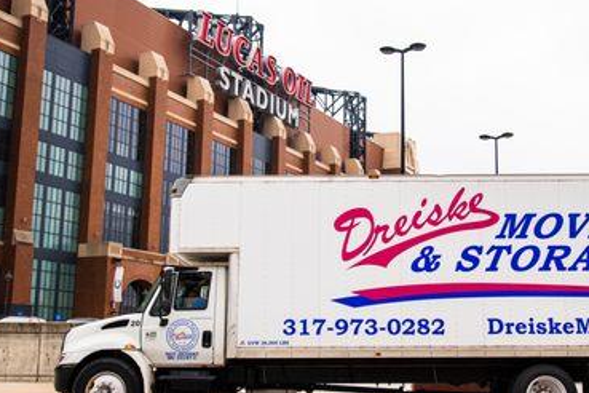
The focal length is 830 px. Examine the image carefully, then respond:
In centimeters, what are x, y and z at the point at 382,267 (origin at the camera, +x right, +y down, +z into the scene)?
(151, 122, 1417)

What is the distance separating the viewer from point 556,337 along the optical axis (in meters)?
13.7

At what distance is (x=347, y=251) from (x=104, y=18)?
55.0 metres

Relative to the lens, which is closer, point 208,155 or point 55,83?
point 55,83

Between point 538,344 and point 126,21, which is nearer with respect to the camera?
point 538,344

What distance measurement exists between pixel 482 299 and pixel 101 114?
50.7 metres

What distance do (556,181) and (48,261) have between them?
47866 millimetres

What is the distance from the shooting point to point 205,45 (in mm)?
74635

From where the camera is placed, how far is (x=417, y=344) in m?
13.9

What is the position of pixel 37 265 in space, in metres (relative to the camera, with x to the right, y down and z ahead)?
(-16.94, 4.59, 56.09)

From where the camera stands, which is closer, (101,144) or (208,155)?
(101,144)

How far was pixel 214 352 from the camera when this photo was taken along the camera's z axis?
561 inches

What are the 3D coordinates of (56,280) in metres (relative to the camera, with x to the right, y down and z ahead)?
(-16.07, 5.68, 57.41)

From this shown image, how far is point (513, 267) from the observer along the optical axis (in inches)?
550

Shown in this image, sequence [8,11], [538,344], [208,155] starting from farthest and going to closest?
[208,155] > [8,11] > [538,344]

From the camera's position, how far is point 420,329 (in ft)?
45.6

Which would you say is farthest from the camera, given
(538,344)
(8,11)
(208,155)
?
(208,155)

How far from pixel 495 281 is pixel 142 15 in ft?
196

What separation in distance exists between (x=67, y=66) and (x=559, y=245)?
50896 millimetres

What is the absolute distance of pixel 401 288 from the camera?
1406 centimetres

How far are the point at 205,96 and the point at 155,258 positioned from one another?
54.4 feet

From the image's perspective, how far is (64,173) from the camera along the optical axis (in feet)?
194

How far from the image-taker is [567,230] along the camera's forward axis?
14.0 m
